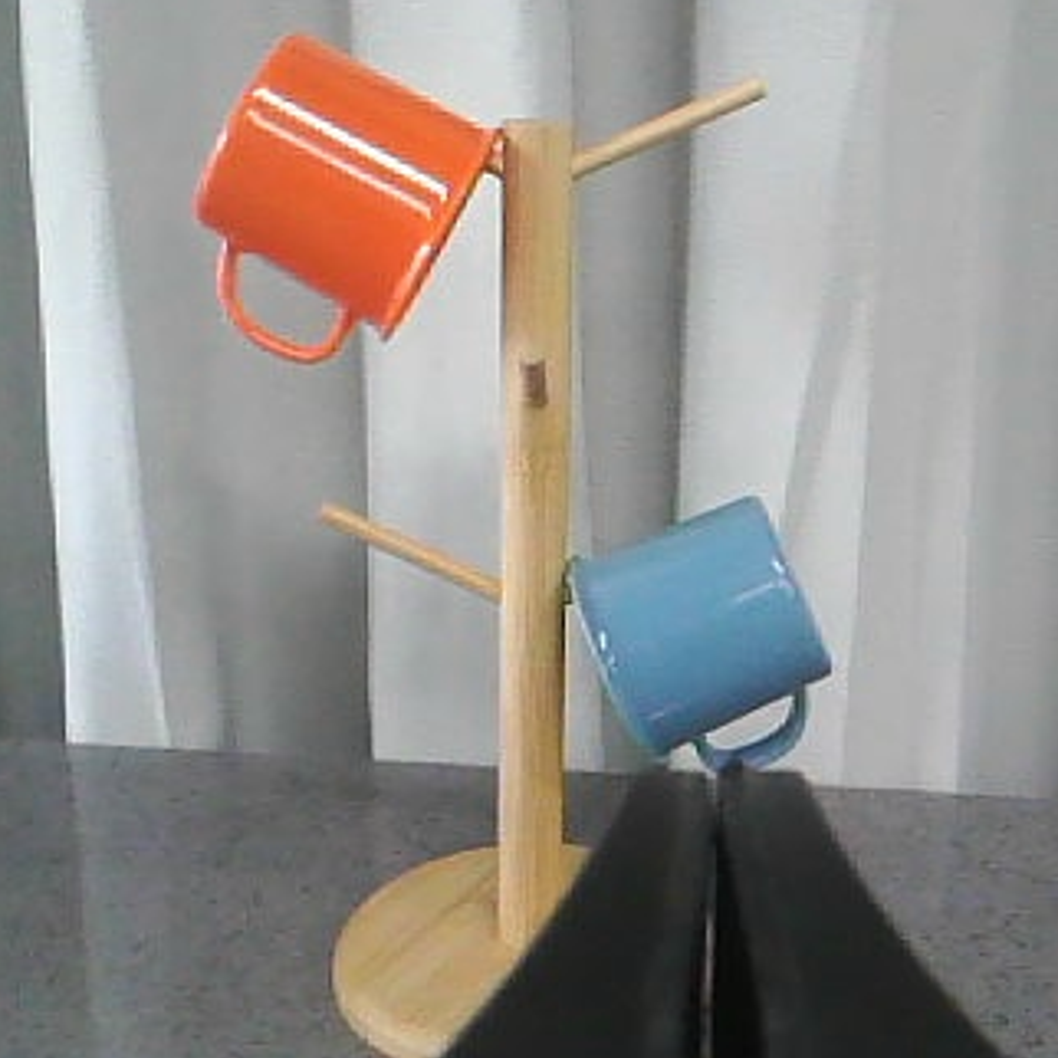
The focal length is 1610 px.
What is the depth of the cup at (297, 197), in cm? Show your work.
Physical size ≈ 6.7 cm
Edge pixels: (212, 155), (432, 265)
Size in pixels = sqrt((432 - 212)^2 + (265 - 155)^2) = 246 px
Depth = focal length * physical size / size in pixels = 1610 * 6.7 / 246 = 43.8 cm
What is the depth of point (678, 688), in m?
0.51
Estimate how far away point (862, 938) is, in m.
0.09
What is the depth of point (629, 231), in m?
0.67
